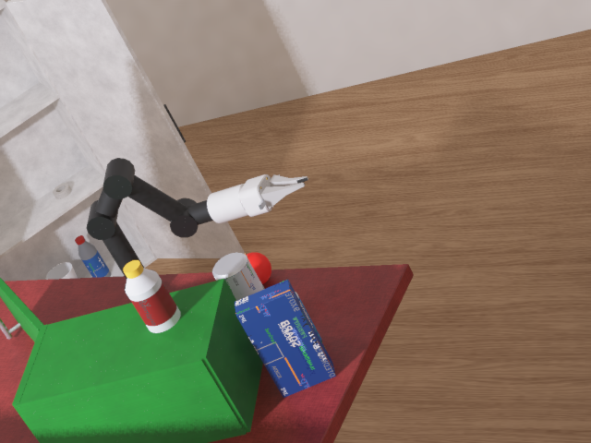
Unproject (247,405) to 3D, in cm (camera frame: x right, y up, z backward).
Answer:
(-7.7, -29.8, -238.7)

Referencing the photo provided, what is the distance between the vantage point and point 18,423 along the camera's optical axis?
2646 mm

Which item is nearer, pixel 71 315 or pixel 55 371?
pixel 55 371

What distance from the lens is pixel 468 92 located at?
4.64 meters

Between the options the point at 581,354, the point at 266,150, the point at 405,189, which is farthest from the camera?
the point at 266,150

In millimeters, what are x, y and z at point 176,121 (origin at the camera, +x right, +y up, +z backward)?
(-420, 355, -5228)

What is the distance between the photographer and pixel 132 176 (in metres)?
2.65

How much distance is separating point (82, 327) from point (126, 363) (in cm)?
16.8

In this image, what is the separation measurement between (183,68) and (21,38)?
96.0cm

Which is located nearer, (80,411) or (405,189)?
(80,411)

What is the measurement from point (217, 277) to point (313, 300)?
6.93 inches

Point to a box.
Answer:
(284, 338)

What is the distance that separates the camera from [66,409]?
7.808ft

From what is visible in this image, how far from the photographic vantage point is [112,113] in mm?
4223

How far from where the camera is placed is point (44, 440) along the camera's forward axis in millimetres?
2431

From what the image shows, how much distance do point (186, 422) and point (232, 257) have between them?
0.33 metres

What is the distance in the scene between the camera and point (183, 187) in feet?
14.15

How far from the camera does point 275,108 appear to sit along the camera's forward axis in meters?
5.06
